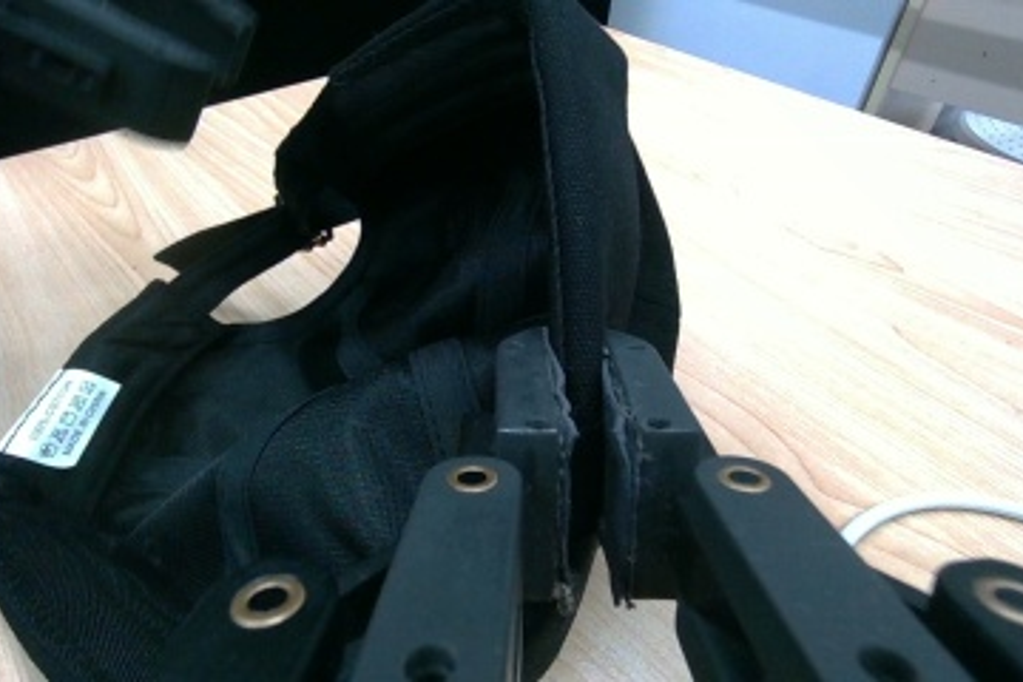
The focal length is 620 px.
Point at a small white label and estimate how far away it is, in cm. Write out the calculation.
Location: (46, 439)
Edges: (35, 458), (86, 370)
Span in the image = sqrt((86 - 35)^2 + (458 - 370)^2) = 102 px
Real span: about 3.1 cm
Depth = focal length * real span / span in the image = 620 * 3.1 / 102 = 18.8 cm
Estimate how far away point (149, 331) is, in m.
0.217
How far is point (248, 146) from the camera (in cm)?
39.5
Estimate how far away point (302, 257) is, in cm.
30.7
